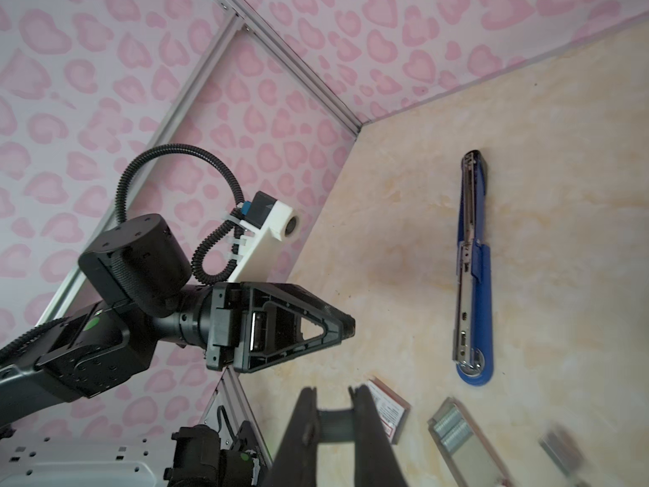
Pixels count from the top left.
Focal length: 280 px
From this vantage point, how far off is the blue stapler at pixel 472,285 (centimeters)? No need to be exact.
32 cm
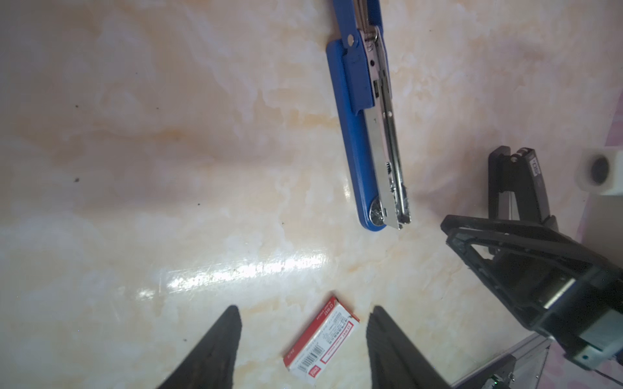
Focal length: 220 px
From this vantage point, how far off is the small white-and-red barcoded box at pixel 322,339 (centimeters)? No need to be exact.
20 cm
